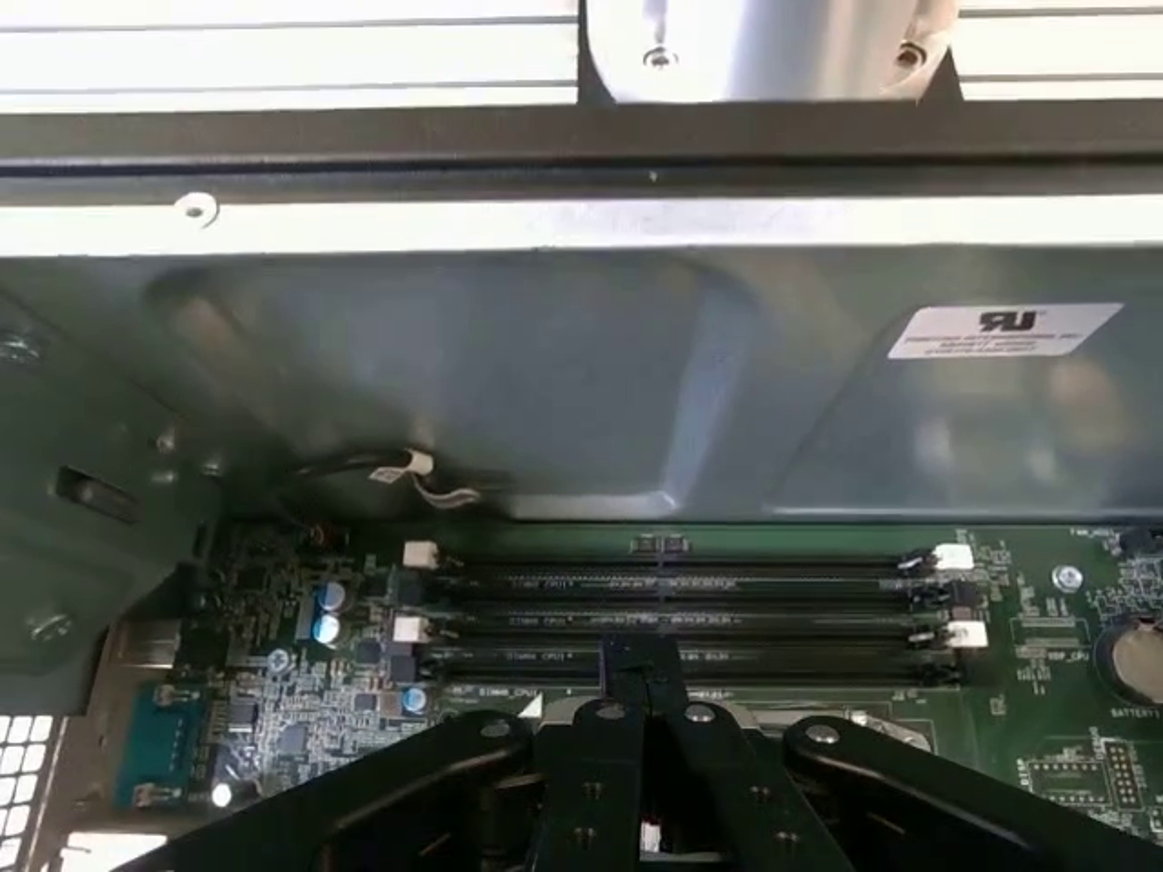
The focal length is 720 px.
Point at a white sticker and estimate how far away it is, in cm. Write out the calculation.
Position in the image: (942, 331)
Opposite edges: (903, 333), (1096, 328)
Size in pixels = √((1096 - 903)² + (333 - 328)²) = 193 px
Physical size ≈ 3.0 cm
Depth = focal length × physical size / size in pixels = 720 × 3.0 / 193 = 11.2 cm
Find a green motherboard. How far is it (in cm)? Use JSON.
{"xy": [273, 707], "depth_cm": 20.0}
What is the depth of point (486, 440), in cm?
16.9
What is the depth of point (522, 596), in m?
0.208
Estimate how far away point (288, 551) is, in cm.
21.6
